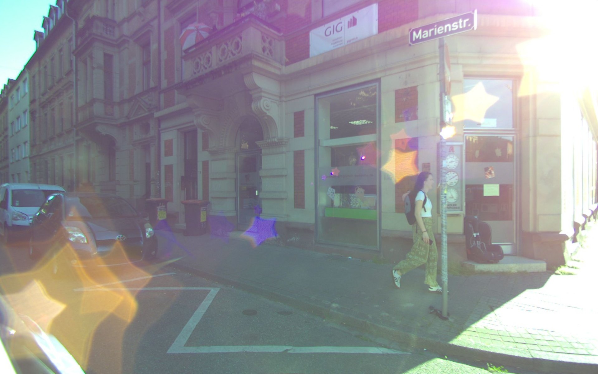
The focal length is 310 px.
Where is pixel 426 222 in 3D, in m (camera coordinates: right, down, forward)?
(1.83, 0.50, 4.28)

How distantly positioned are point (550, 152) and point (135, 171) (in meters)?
13.9

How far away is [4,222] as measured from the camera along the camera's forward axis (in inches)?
336

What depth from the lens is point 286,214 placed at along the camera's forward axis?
761 centimetres

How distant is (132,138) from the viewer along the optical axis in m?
13.5

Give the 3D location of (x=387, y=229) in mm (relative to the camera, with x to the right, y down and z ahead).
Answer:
(1781, 801, 5912)

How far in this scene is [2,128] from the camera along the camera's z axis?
128 ft

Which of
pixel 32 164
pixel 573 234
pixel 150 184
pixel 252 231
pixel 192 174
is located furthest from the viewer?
pixel 32 164

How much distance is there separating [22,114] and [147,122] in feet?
87.2

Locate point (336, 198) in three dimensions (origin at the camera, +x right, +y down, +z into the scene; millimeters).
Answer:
(928, 265, 6876)

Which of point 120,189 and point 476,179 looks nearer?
point 476,179

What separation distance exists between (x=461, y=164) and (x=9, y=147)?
45558 mm

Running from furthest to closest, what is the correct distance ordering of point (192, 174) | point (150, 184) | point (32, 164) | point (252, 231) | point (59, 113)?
point (32, 164) > point (59, 113) > point (150, 184) > point (192, 174) > point (252, 231)

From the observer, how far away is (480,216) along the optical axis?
5597 mm

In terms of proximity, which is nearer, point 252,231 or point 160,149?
point 252,231

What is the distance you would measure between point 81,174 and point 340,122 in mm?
16698

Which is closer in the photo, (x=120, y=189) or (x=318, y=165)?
(x=318, y=165)

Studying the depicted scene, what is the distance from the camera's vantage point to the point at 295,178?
7.45m

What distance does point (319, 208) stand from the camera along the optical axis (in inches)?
275

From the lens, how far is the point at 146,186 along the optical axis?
44.6 ft

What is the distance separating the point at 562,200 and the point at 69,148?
78.5 ft

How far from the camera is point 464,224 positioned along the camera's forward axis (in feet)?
17.5

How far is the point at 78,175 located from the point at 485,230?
21214mm
